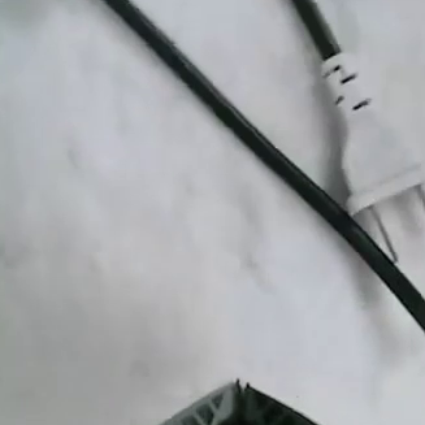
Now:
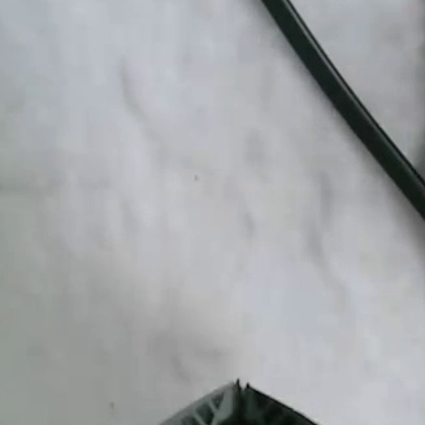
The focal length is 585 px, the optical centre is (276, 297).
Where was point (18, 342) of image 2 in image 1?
[16, 376]
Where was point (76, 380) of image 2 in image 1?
[68, 402]
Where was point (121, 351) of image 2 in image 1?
[102, 373]
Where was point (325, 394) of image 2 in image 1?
[277, 387]
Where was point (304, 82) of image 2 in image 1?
[222, 129]
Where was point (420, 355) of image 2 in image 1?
[351, 345]
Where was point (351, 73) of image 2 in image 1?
[259, 117]
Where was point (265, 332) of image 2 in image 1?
[220, 341]
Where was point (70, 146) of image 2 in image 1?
[35, 206]
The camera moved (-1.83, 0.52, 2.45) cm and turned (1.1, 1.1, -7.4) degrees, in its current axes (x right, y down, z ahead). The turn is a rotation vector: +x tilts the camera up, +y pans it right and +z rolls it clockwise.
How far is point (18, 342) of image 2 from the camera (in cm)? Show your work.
Same point in image 1: (16, 376)
Lens distortion: small
Without the rotation = (16, 376) rotated by (-1.1, -1.1, 7.4) degrees = (-7, 353)
Parallax in x = -7 - 18 = -25 px
Pixels from centre = -7 - 276 = -283 px
Depth = (focal length × move right - pixels from centre × move ahead) / parallax = (585 × (-1.83) - (-283) × 2.45) / (-25) = (-1070.55 - (-693.35)) / (-25) = -377.2 / (-25) = 15.1 cm
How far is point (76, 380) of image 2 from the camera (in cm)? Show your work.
Same point in image 1: (68, 402)
Lens distortion: small
Without the rotation = (68, 402) rotated by (-1.1, -1.1, 7.4) degrees = (42, 386)
Parallax in x = 42 - 76 = -34 px
Pixels from centre = 42 - 276 = -234 px
Depth = (focal length × move right - pixels from centre × move ahead) / parallax = (585 × (-1.83) - (-234) × 2.45) / (-34) = (-1070.55 - (-573.3)) / (-34) = -497.25 / (-34) = 14.6 cm
